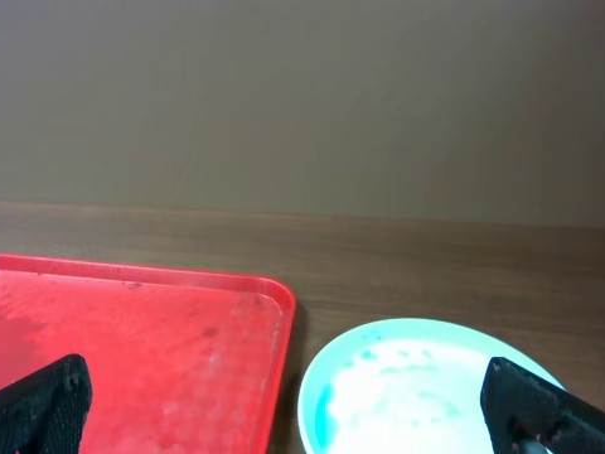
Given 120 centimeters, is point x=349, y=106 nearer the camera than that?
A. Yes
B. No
A.
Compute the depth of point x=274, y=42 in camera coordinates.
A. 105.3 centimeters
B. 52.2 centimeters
B.
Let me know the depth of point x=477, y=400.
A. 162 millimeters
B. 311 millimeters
B.
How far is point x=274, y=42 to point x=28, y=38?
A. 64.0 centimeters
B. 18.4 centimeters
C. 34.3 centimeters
C.
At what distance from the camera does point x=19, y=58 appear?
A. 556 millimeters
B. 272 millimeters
A.
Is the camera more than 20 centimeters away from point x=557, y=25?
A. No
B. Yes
B.
